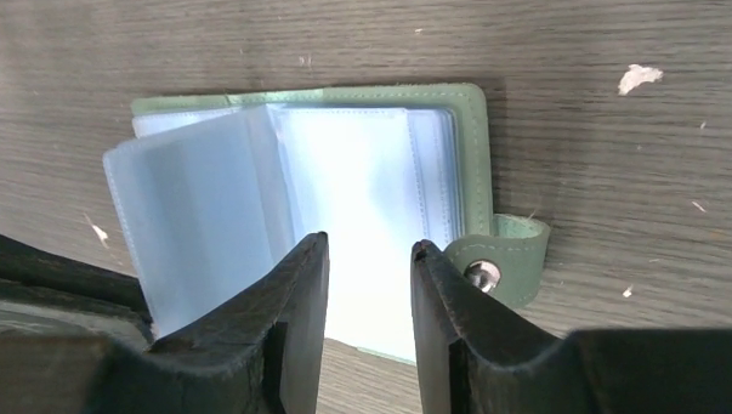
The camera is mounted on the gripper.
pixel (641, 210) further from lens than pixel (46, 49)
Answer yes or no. no
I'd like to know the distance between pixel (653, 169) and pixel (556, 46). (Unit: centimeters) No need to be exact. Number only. 4
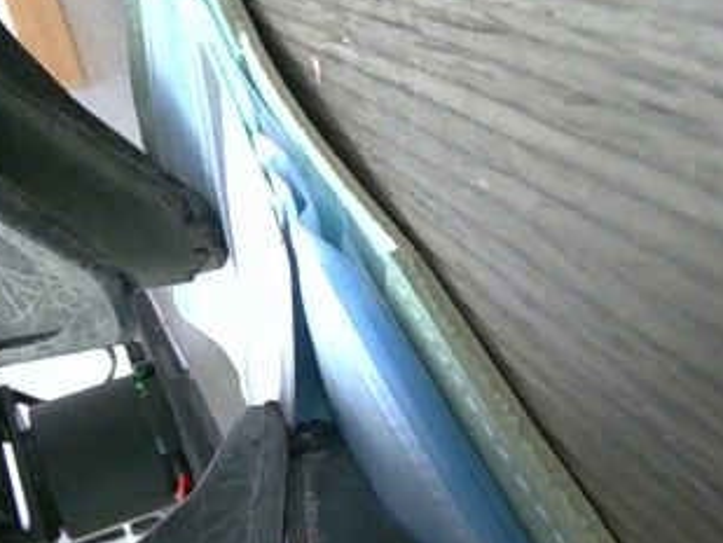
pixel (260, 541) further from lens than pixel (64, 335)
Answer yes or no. no
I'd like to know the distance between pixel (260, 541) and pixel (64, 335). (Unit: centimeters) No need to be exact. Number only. 9
